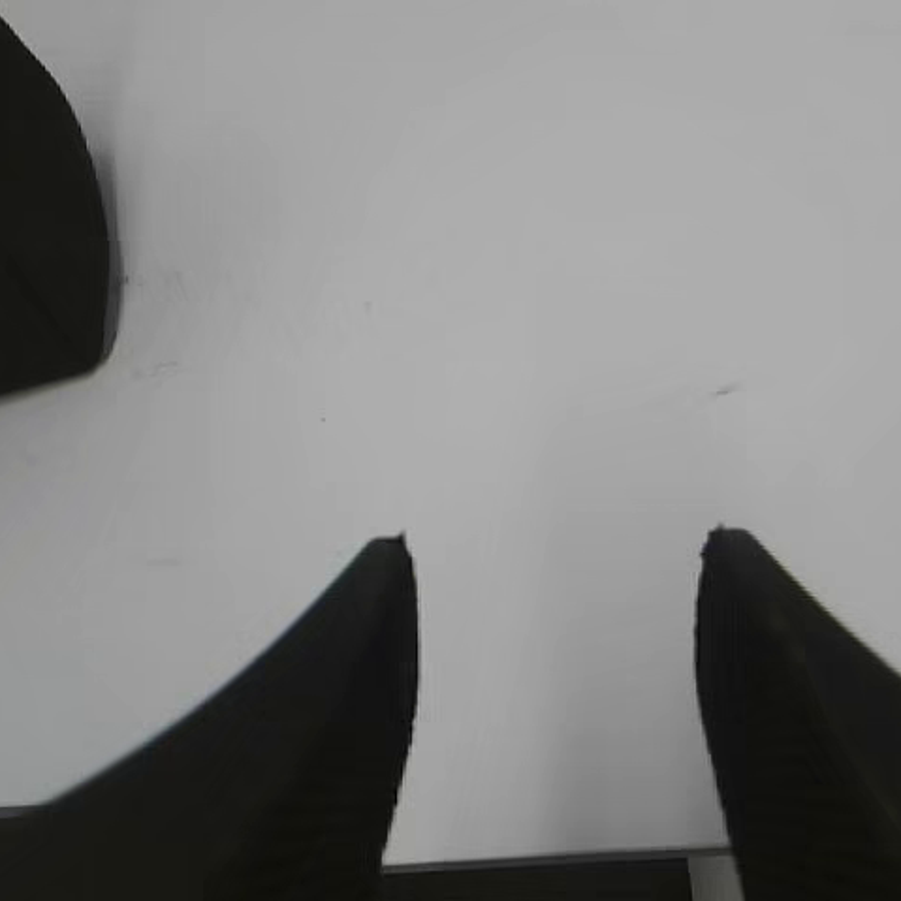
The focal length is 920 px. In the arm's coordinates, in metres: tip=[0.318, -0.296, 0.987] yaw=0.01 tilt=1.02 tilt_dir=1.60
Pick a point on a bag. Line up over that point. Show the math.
Bag: pixel (31, 226)
Going straight down, the gripper lands at: (575, 868)
Gap right in the picture: about -0.209 m
Gap up in the picture: about 0.224 m
Picture right, in the arm's axes = (cos(yaw), sin(yaw)) = (cos(0.01), sin(0.01)) = (1.000, 0.010)
Picture up, in the arm's axes = (-sin(yaw), cos(yaw)) = (-0.010, 1.000)
Move = gap right * picture right + gap up * picture up = -0.209 * (1.000, 0.010) + 0.224 * (-0.010, 1.000) = (-0.211, 0.222) m
Goal = tip + move = (0.318, -0.296) + (-0.211, 0.222) = (0.107, -0.074) m
Length of the move = sqrt((-0.211)^2 + 0.222^2) = 0.306 m
Lined up already (within 0.02 m)? 0.306 >= 0.02, so no
